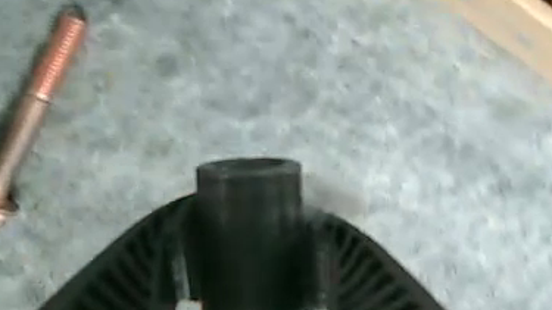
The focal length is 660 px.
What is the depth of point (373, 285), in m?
0.103
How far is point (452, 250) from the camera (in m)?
0.249
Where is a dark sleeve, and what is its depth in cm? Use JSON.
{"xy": [248, 294], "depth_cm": 10.8}
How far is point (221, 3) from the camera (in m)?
0.230
